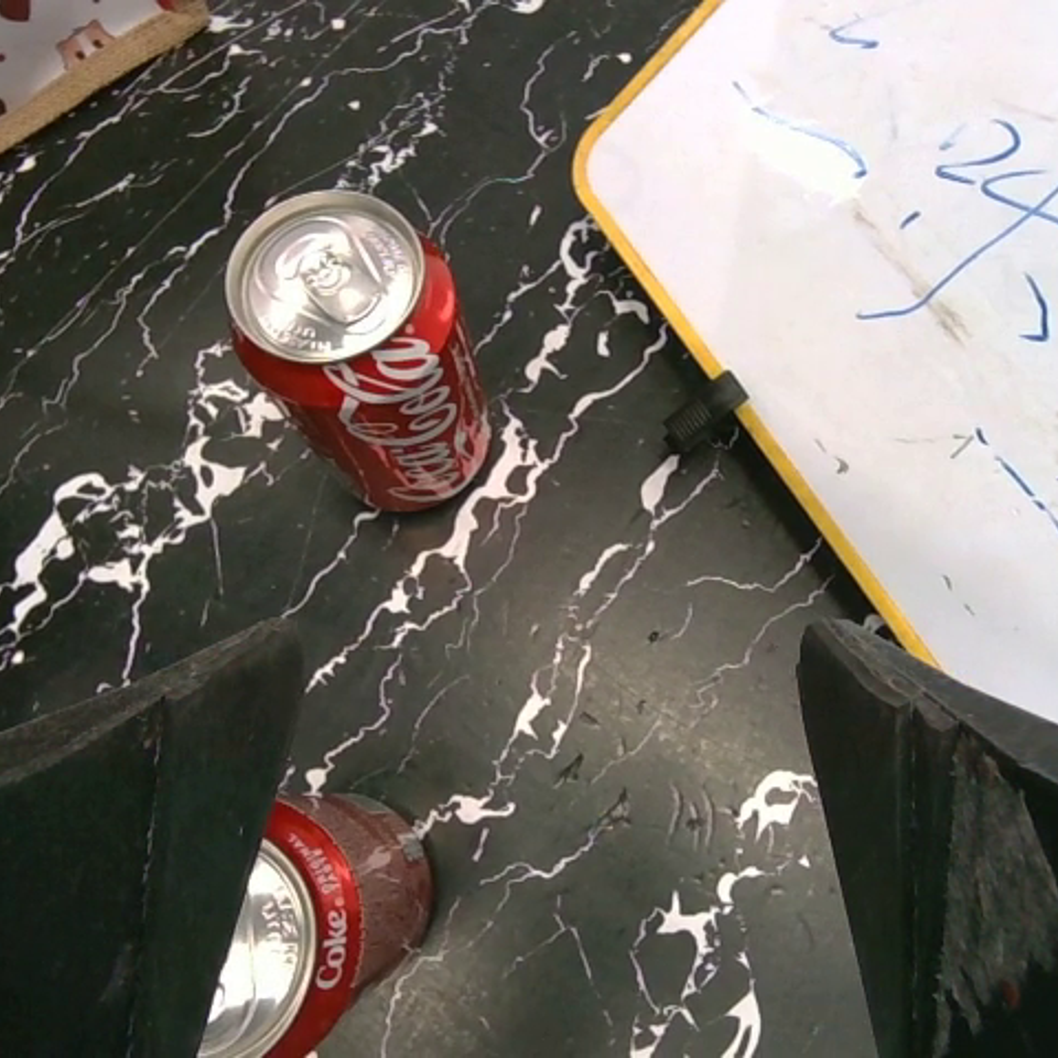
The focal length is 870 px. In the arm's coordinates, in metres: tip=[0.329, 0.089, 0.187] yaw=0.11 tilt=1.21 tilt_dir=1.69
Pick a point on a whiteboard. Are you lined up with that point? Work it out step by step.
Whiteboard: pixel (981, 241)
Spot straight below the gripper: (574, 739)
Offset right in the image ≈ 0.133 m
Offset up in the image ≈ 0.147 m
Image right, in the arm's axes = (cos(yaw), sin(yaw)) = (cos(0.11), sin(0.11)) = (0.994, 0.110)
Image up, in the arm's axes = (-sin(yaw), cos(yaw)) = (-0.110, 0.994)
Move = offset right * image right + offset up * image up = 0.133 * (0.994, 0.110) + 0.147 * (-0.110, 0.994) = (0.116, 0.161) m
Goal = tip + move = (0.329, 0.089) + (0.116, 0.161) = (0.445, 0.250) m
Distance to move = sqrt(0.116^2 + 0.161^2) = 0.198 m
Lined up (within 0.02 m)? 0.198 >= 0.02, so no
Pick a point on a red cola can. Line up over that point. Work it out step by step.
Red cola can: pixel (344, 307)
Spot straight below the gripper: (574, 739)
Offset right in the image ≈ -0.058 m
Offset up in the image ≈ 0.101 m
Image right, in the arm's axes = (cos(yaw), sin(yaw)) = (cos(0.11), sin(0.11)) = (0.994, 0.110)
Image up, in the arm's axes = (-sin(yaw), cos(yaw)) = (-0.110, 0.994)
Move = offset right * image right + offset up * image up = -0.058 * (0.994, 0.110) + 0.101 * (-0.110, 0.994) = (-0.069, 0.094) m
Goal = tip + move = (0.329, 0.089) + (-0.069, 0.094) = (0.260, 0.183) m
Distance to move = sqrt((-0.069)^2 + 0.094^2) = 0.117 m
Lined up already (within 0.02 m)? 0.117 >= 0.02, so no
